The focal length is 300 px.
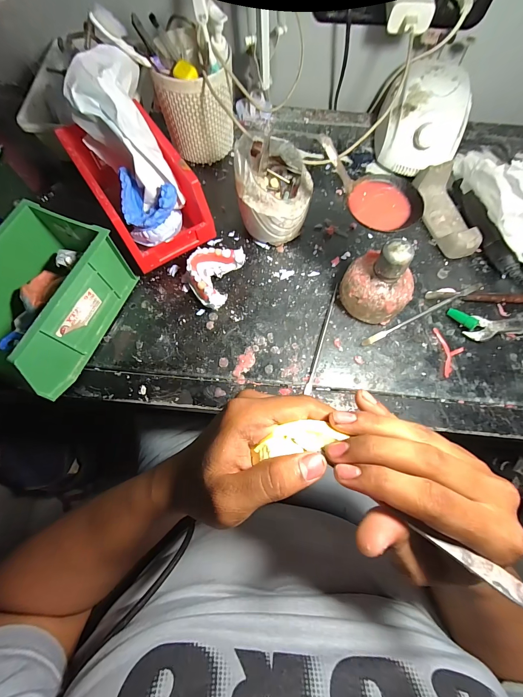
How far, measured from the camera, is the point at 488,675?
21.1 cm

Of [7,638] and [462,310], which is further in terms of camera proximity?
[462,310]

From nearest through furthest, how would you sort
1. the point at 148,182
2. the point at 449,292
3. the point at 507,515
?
1. the point at 507,515
2. the point at 148,182
3. the point at 449,292

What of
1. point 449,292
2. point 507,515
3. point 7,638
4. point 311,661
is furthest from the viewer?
point 449,292

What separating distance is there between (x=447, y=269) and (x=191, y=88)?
37.9 centimetres

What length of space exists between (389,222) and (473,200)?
20.7 cm

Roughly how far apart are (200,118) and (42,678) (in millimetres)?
548

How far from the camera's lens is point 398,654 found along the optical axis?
20.6cm

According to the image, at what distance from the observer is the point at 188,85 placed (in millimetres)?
336

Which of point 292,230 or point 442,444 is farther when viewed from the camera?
point 292,230

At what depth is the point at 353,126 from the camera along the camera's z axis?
472 mm

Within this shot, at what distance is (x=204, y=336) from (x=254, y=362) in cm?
6.8

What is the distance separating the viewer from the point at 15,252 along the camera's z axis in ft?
1.003

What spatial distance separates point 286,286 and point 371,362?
0.138m

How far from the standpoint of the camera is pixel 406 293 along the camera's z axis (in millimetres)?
321

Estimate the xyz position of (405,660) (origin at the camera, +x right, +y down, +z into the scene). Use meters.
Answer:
(0.098, 0.213, 0.203)

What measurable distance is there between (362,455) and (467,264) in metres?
0.352

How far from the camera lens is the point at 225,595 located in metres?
0.236

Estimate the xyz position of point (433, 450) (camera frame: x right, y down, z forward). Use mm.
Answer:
(97, 57, 168)

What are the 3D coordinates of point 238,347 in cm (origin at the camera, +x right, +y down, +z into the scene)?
(-2.7, -0.1, 34.8)

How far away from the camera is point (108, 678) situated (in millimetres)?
185

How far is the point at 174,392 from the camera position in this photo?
1.089 feet

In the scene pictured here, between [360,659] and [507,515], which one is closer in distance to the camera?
[507,515]
